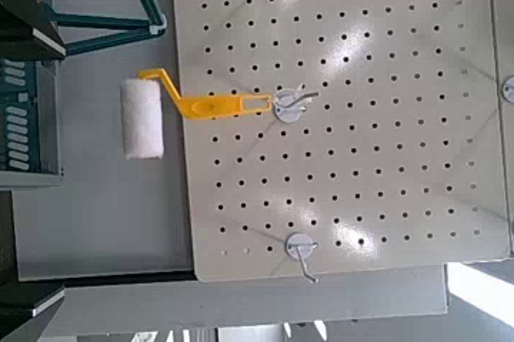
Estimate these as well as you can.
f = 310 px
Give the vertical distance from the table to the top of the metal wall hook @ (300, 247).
Its top is 6.3 cm up.
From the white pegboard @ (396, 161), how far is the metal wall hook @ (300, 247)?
Around 16.1 cm, point to point.
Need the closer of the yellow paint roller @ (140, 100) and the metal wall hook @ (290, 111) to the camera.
Going with the yellow paint roller.
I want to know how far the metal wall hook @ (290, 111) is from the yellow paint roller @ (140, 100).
roughly 18.8 cm
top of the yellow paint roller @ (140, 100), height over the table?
Its top is 12.6 cm up.
